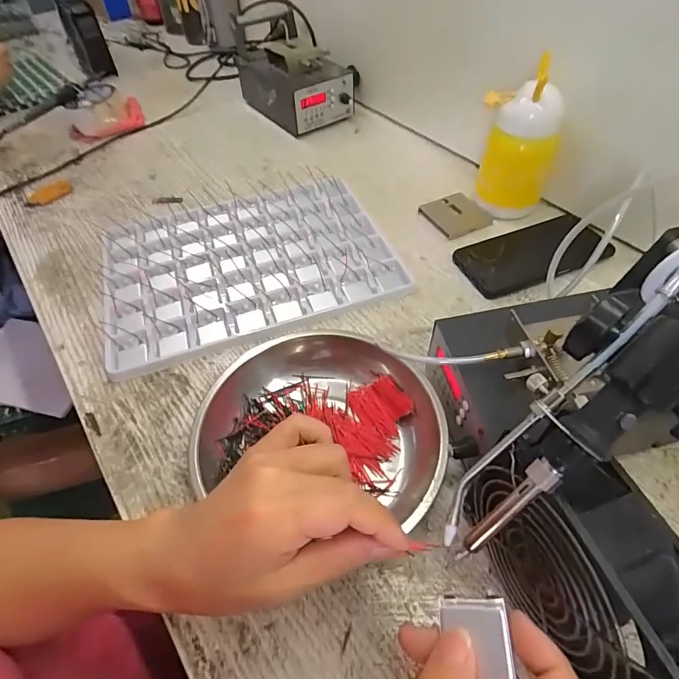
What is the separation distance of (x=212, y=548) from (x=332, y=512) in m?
0.060

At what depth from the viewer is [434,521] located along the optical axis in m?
0.305

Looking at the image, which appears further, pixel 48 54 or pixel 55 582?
pixel 48 54

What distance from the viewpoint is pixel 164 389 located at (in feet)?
1.263

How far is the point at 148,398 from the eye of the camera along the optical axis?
1.243ft

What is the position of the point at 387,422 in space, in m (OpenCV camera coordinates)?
(0.039, 0.069, 0.349)

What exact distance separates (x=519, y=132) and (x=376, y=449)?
0.370m

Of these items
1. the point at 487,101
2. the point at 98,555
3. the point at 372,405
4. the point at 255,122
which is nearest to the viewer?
the point at 98,555

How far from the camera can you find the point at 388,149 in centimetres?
64.3

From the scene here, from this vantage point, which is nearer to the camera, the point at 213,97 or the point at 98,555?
the point at 98,555

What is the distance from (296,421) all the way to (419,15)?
0.718 metres

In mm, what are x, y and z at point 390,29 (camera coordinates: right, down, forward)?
(86, -520, 711)

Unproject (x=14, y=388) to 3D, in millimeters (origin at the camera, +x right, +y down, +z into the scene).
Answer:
(-595, 89, 776)

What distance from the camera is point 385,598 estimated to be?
277mm

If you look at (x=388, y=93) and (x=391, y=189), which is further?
(x=388, y=93)

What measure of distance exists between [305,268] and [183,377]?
0.576ft

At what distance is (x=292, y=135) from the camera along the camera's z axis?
666 millimetres

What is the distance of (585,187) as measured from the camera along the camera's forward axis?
1.899 feet

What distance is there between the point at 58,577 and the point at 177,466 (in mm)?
103

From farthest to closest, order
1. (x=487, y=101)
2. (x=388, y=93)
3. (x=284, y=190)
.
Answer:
(x=388, y=93), (x=284, y=190), (x=487, y=101)

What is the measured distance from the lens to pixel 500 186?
1.681 ft

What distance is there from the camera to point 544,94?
0.415m

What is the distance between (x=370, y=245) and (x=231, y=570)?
0.378 meters
